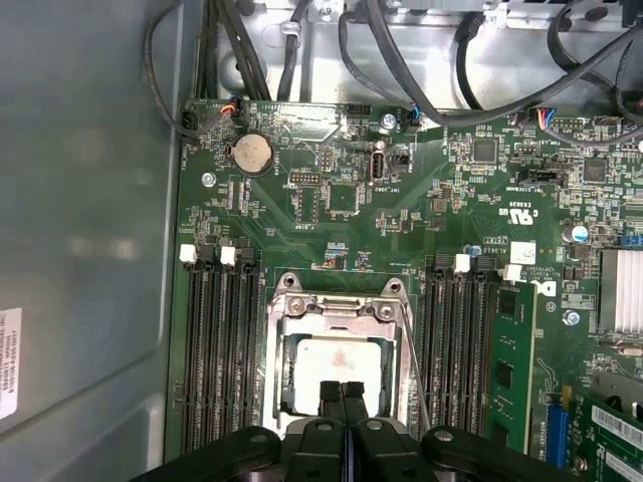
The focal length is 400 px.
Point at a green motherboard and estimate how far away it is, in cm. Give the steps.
Pixel: (347, 198)
Edges: (174, 280), (598, 287)
Size in pixels = sqrt((598 - 174)**2 + (287 - 280)**2) = 424 px
Real size ~ 22.4 cm
Distance from the camera = focal length * real size / size in pixels = 400 * 22.4 / 424 = 21.1 cm
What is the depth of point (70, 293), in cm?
13.4
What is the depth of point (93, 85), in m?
0.140
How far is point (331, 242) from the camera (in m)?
0.211
